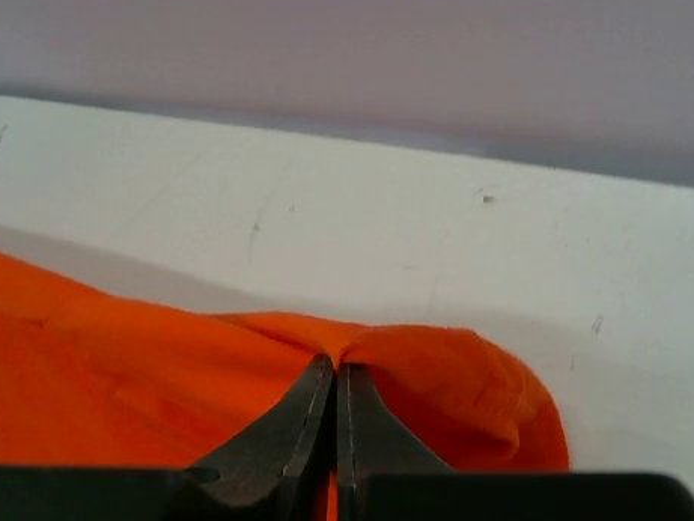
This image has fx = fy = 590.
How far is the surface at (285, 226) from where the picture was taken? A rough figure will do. 13 inches
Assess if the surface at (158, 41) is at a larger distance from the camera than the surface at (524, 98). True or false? True
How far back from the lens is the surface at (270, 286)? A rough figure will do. 12 inches
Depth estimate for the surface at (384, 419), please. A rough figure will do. 4 inches
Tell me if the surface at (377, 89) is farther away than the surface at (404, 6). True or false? True
